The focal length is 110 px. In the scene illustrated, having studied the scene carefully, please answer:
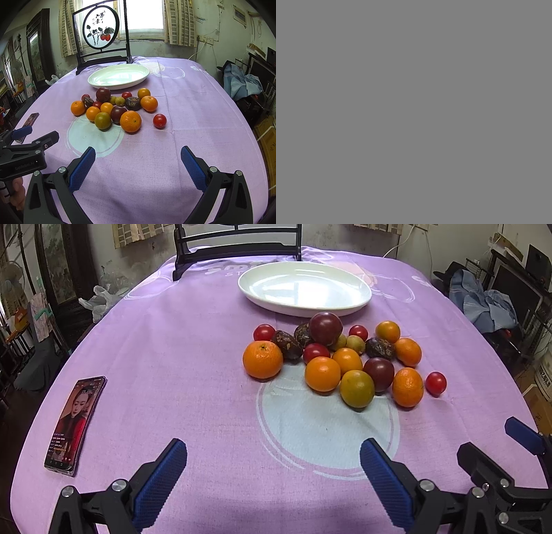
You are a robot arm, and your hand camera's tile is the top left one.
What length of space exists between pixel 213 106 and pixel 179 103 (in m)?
0.115

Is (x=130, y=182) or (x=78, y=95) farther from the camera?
(x=78, y=95)

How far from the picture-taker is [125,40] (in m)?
0.978

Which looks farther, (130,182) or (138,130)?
(138,130)

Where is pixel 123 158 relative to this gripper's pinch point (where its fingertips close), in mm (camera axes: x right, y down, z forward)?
(-28, 38, 54)

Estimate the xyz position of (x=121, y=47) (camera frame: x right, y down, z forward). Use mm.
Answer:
(-196, -819, 1034)

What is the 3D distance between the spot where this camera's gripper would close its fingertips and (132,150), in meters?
0.071

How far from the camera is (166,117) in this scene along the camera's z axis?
0.251 meters

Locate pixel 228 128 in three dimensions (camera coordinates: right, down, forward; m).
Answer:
(0.239, 0.029, 0.205)

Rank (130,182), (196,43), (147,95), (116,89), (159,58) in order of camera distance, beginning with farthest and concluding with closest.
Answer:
(196,43) > (159,58) > (116,89) > (147,95) > (130,182)

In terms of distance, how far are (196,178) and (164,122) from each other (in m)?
0.155

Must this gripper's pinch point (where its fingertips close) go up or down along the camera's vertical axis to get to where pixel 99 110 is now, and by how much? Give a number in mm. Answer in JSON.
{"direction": "up", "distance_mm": 54}

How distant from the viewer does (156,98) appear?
284mm

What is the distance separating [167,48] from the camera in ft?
3.234

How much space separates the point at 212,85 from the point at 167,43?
35.11 inches

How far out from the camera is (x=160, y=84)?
0.375 metres

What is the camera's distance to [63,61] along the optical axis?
115.9cm

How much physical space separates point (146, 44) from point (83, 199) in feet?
4.297

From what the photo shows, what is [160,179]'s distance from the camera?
15.0cm

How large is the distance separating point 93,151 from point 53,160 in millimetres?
173

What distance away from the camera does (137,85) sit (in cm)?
37.6

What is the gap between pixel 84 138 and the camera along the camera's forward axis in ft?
0.710

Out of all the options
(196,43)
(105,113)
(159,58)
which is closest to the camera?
(105,113)

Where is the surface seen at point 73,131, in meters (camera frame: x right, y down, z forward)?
(-0.166, 0.037, 0.232)

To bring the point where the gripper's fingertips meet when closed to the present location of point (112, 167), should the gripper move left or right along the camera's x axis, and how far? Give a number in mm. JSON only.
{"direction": "left", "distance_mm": 48}

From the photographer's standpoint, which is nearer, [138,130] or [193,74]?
[138,130]

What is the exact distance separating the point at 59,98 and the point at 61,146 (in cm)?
27.0
